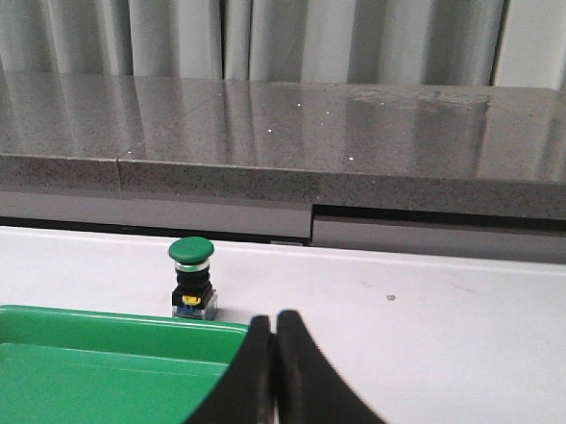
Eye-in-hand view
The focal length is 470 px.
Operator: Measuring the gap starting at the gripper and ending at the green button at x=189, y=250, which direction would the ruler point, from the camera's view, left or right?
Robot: left
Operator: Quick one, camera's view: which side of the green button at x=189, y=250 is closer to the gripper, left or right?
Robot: right
